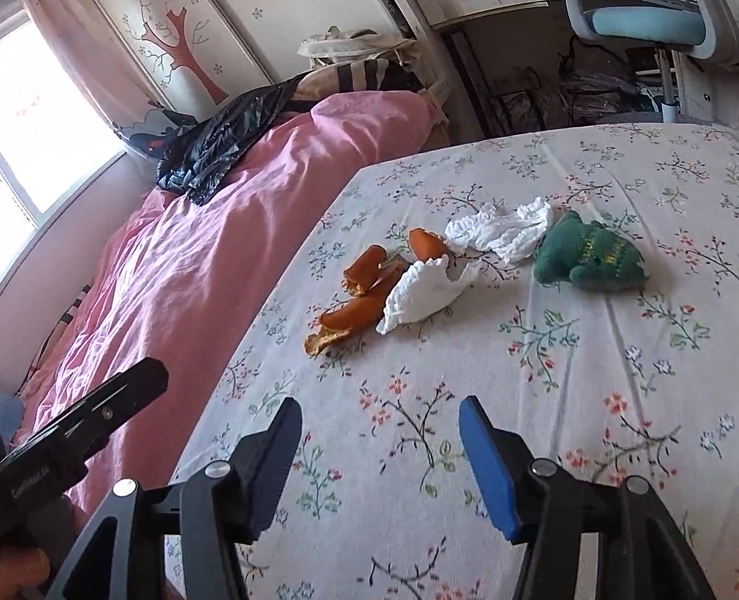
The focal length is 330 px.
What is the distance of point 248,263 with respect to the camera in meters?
0.350

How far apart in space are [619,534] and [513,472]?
33 mm

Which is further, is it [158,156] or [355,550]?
[158,156]

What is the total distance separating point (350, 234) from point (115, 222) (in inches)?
55.78

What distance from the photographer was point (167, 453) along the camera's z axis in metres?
0.225

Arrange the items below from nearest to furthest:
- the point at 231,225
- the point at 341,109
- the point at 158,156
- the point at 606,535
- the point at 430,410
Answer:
the point at 606,535, the point at 430,410, the point at 231,225, the point at 341,109, the point at 158,156

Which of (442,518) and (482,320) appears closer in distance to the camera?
(442,518)

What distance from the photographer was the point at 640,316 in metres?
0.132

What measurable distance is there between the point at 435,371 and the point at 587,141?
284mm

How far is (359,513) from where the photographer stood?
0.137 metres

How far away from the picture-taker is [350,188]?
40.2cm

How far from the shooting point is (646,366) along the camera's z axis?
116 millimetres

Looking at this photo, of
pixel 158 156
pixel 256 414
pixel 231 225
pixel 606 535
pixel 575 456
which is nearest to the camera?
pixel 606 535

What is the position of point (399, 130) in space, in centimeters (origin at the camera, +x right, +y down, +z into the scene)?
(5.0, -29.6, 52.6)

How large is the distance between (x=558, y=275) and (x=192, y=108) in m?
1.780

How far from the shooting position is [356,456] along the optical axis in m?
0.161

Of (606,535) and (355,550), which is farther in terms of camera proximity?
(355,550)

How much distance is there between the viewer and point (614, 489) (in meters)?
0.060

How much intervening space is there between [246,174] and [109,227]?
107.1cm

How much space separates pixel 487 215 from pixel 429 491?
19.3cm

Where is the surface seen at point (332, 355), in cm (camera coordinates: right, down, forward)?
(-2.5, 3.7, 22.3)

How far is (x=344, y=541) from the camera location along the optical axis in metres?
0.128

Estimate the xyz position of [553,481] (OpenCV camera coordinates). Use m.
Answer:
(0.045, 0.043, 0.063)
